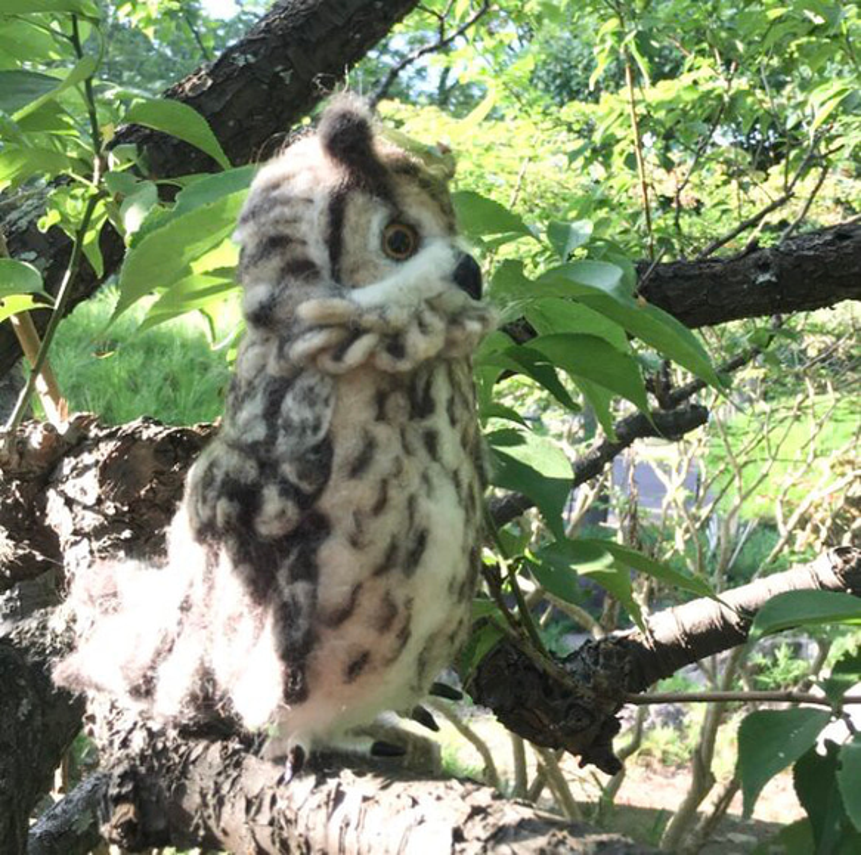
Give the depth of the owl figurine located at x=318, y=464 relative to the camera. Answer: 18 in
